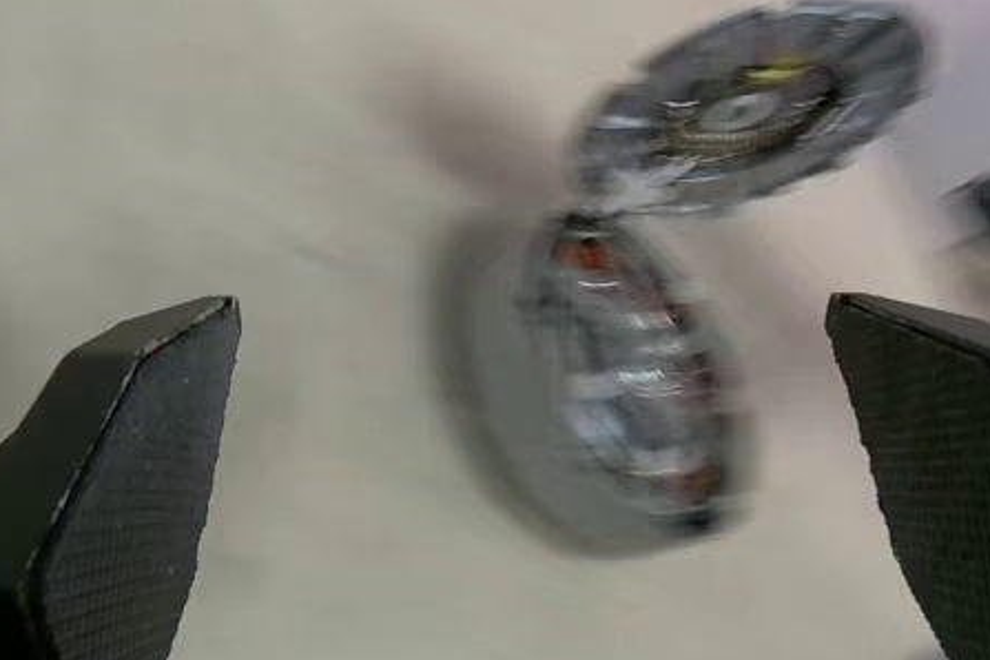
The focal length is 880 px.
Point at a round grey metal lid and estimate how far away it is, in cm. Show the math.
Pixel: (758, 102)
Edge pixels: (573, 180), (920, 33)
Size in pixels = sqrt((920 - 573)^2 + (180 - 33)^2) = 377 px
Physical size: about 8.9 cm
Distance = focal length * physical size / size in pixels = 880 * 8.9 / 377 = 20.8 cm
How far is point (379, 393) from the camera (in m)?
0.181
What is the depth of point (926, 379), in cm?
8.3
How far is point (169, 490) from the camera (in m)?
0.080
